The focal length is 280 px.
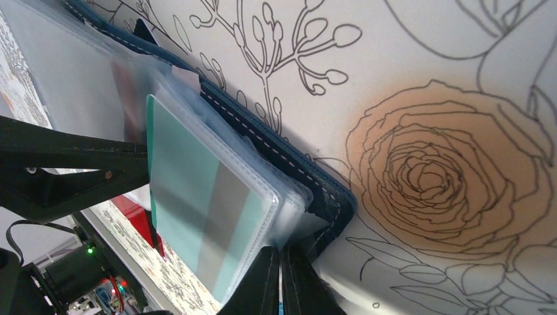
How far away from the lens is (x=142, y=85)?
3.62 inches

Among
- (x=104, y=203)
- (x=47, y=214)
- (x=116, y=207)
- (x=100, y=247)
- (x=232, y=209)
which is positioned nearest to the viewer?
(x=232, y=209)

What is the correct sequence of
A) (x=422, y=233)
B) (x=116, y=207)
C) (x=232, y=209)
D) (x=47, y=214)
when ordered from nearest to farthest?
(x=422, y=233), (x=232, y=209), (x=47, y=214), (x=116, y=207)

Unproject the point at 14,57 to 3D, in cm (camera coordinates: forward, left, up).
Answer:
(26.6, 25.2, 9.7)

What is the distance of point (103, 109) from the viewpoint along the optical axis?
12.1 cm

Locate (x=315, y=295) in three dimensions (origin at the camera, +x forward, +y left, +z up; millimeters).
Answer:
(60, -8, -29)

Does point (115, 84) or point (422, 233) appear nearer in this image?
point (422, 233)

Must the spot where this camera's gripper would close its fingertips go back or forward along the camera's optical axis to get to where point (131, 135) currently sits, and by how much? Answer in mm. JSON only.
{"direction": "forward", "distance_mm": 21}

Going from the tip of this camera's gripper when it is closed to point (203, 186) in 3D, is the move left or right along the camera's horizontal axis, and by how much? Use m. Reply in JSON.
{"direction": "left", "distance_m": 0.027}

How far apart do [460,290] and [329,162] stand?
4.1 cm

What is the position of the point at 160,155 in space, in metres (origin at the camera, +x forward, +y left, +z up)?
(0.101, 0.043, 0.002)

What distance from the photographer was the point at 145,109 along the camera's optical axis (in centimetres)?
9.8

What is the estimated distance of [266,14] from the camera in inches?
2.53

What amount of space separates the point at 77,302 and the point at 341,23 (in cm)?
50.2

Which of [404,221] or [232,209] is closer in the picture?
[404,221]

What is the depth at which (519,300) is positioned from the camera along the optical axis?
5.5 centimetres

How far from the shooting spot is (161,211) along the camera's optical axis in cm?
12.4

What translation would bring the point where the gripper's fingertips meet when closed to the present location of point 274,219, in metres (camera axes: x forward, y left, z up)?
(-0.018, 0.003, 0.018)

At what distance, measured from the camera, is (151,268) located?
0.279m

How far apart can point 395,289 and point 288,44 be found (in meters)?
0.069

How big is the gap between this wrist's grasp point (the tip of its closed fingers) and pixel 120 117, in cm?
8.6

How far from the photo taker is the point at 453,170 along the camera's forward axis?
0.172 feet

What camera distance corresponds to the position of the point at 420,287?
2.73 inches

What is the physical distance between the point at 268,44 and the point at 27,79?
31.8 centimetres

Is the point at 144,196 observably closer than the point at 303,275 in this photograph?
No

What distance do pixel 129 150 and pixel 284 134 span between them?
68mm
